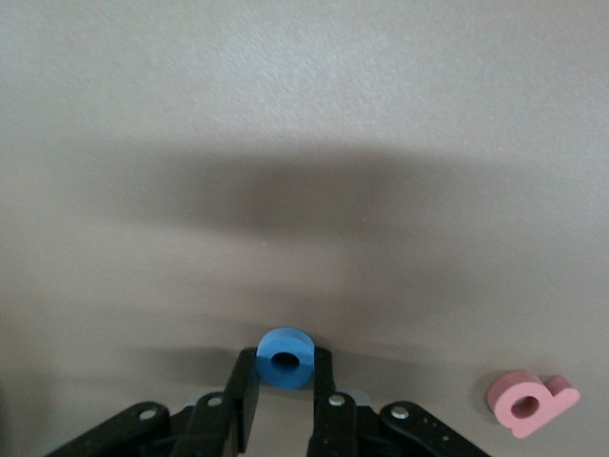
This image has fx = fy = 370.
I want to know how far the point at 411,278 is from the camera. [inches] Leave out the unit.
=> 5.8
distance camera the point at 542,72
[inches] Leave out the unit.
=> 5.0
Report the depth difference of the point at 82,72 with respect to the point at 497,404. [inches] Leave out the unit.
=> -1.0
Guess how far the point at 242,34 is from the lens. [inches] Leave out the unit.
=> 4.9
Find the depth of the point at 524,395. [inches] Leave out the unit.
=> 6.1
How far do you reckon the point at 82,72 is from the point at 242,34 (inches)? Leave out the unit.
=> 2.3
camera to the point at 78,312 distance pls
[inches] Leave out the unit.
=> 6.1
